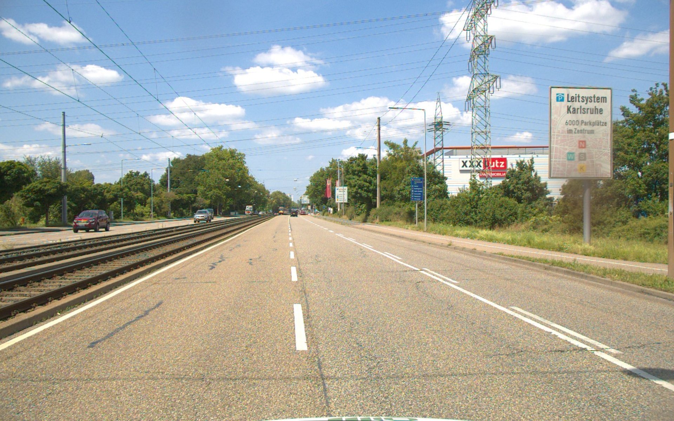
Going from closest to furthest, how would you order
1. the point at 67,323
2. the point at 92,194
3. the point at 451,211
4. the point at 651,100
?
1. the point at 67,323
2. the point at 651,100
3. the point at 451,211
4. the point at 92,194

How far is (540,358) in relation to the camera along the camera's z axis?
5.97 metres

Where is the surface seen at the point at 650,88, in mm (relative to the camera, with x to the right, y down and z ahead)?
(18537, -6810, 34147)

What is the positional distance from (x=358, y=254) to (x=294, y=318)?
11728mm

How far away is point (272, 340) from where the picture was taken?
6724 millimetres

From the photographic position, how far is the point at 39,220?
208 feet

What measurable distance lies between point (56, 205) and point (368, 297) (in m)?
61.0

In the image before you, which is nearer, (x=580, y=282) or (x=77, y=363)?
(x=77, y=363)

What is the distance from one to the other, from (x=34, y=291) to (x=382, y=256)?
1050cm

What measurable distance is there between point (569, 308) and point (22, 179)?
4661 centimetres

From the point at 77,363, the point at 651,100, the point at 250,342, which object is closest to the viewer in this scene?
the point at 77,363

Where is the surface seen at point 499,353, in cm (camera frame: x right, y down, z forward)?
(177, 157, 639)

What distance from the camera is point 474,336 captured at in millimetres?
7154

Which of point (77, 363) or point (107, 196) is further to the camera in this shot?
point (107, 196)

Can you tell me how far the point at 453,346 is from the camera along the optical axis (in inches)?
258

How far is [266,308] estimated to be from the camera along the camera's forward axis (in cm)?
893

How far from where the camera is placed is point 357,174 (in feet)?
232

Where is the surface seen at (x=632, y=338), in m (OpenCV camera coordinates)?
(3.57, 1.54, 6.99)

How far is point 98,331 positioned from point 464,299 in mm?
5852

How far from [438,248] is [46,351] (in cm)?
1827

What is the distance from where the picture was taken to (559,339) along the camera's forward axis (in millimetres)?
6809

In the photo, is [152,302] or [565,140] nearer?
[152,302]

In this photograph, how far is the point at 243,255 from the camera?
19379mm
